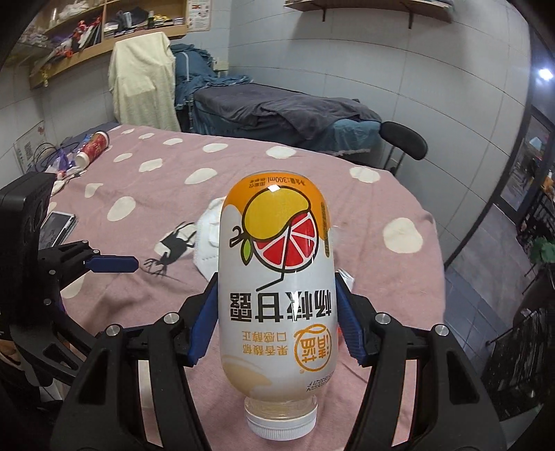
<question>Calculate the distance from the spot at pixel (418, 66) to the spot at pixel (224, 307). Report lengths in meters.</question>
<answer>The Euclidean distance from the spot at pixel (418, 66) to the spot at pixel (224, 307) measures 1.364 m.</answer>
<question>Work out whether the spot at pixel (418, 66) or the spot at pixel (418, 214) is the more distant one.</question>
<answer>Ranking the spot at pixel (418, 66) and the spot at pixel (418, 214) by depth, the farther comes out as the spot at pixel (418, 66).</answer>
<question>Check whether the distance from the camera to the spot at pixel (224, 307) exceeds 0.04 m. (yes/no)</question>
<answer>Yes</answer>
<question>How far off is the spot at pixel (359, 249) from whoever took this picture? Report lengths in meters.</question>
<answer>Seen from the camera, the spot at pixel (359, 249) lies at a depth of 0.288 m.</answer>
